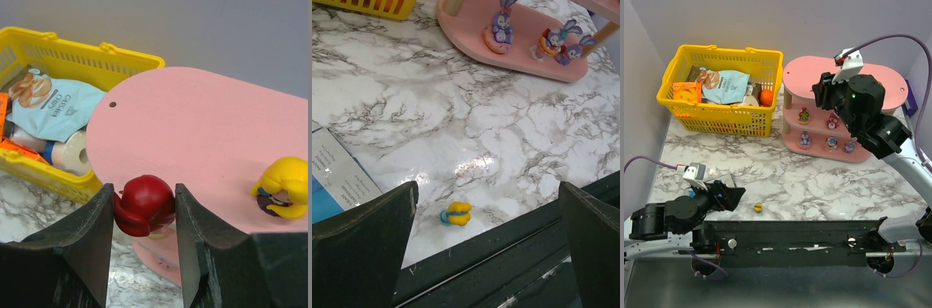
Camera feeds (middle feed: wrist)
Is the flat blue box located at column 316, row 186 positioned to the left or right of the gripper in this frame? left
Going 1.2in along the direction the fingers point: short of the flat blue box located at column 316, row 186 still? yes
